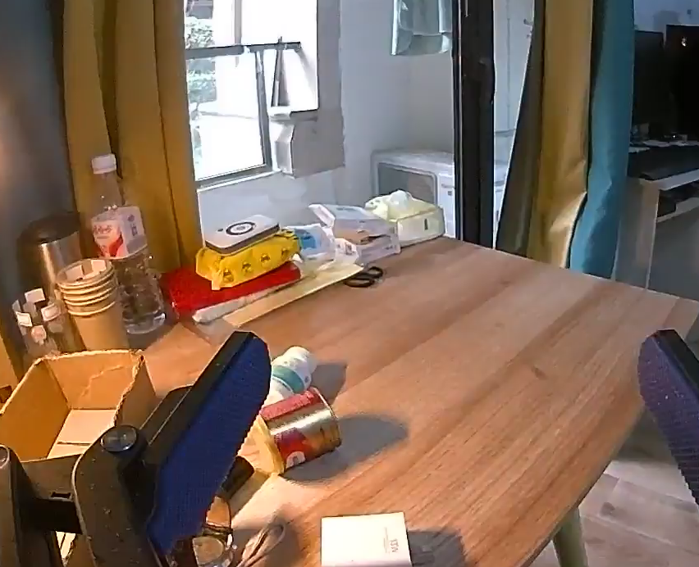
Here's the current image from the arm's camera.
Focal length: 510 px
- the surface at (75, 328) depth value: 0.531 meters
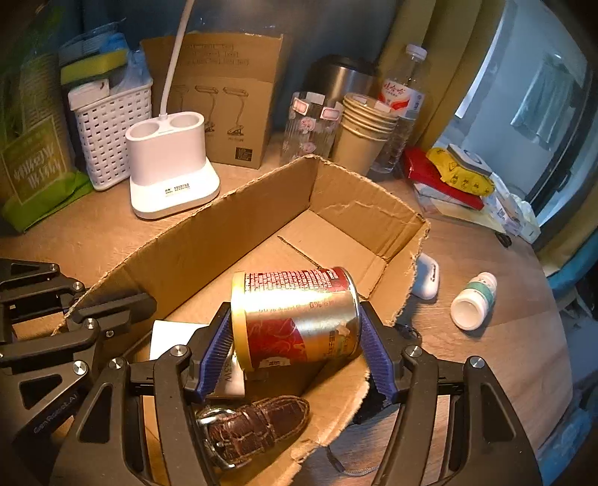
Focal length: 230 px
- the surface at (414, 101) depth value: 0.258 meters
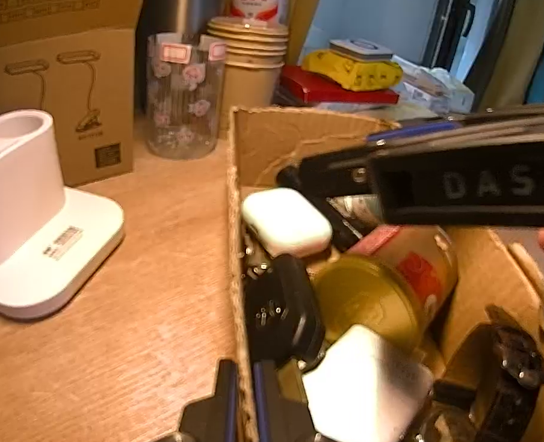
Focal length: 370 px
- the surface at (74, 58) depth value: 0.206 meters
